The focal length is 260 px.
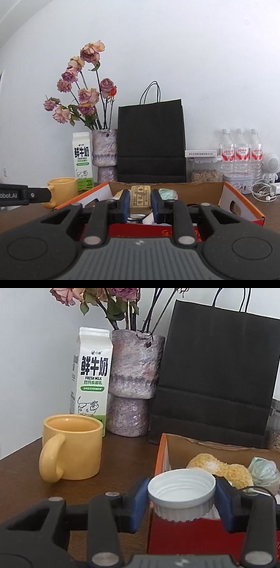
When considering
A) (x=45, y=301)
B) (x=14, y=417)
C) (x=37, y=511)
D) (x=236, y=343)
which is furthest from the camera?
(x=14, y=417)

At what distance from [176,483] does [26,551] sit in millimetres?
92

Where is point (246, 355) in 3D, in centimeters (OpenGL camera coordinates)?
(22.5, 15.6, -51.0)

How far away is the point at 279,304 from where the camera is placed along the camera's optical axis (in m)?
0.56

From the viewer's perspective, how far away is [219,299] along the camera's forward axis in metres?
0.58

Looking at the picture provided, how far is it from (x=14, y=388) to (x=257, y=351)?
0.72 m

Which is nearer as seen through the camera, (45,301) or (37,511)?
(37,511)

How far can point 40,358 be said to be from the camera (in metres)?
0.74

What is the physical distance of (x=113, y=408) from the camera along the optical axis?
2.015 ft

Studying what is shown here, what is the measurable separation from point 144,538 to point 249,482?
17.4 cm

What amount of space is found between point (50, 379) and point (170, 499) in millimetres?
704

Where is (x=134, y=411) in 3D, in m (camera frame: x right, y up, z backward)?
(-0.012, 0.037, -0.603)

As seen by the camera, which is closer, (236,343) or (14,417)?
(236,343)

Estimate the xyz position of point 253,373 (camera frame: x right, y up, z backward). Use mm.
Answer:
(240, 116, -512)

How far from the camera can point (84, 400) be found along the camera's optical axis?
54.6cm

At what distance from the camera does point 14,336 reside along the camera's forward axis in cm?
74.4

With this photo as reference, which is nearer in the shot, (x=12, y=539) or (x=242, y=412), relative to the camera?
(x=12, y=539)

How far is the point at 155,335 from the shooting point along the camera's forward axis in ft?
1.81

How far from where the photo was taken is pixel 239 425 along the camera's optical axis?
54.4 cm

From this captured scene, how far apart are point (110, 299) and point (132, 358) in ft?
0.48

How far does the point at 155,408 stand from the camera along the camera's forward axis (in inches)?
22.91

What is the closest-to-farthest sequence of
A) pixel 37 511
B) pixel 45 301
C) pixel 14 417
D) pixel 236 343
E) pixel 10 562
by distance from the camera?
pixel 10 562, pixel 37 511, pixel 236 343, pixel 45 301, pixel 14 417
